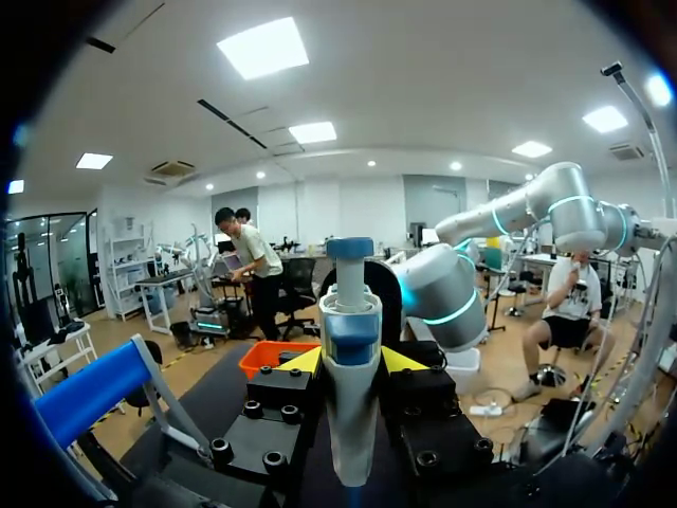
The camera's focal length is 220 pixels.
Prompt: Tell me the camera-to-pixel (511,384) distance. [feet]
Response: 4.1 feet.

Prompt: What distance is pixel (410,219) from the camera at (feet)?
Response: Close to 17.2 feet.

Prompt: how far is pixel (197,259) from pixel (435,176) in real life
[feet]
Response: 17.6 feet

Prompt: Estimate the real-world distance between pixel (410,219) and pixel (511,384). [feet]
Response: 14.7 feet or so.

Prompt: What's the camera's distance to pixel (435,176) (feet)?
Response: Estimated at 16.6 feet.

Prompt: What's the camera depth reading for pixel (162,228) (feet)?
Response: Somewhere near 12.5 feet.

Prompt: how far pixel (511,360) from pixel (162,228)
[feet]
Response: Best guess: 21.3 feet.

